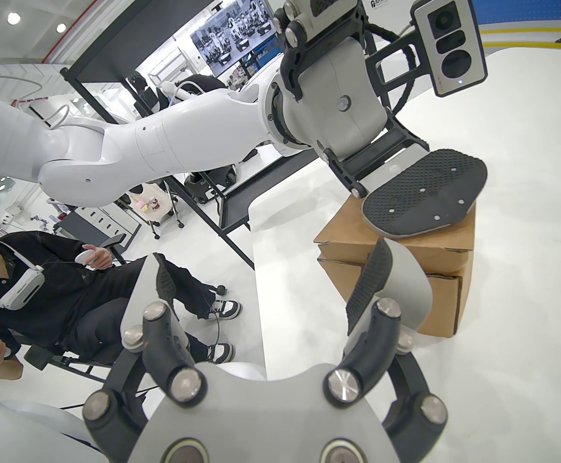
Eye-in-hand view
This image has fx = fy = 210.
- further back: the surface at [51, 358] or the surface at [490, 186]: the surface at [51, 358]
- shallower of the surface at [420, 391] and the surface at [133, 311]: the surface at [420, 391]
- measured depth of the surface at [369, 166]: 16 centimetres
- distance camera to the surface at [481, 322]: 14 centimetres
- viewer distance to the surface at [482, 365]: 13 centimetres
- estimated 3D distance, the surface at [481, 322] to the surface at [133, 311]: 22 centimetres
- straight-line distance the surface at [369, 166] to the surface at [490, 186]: 16 centimetres
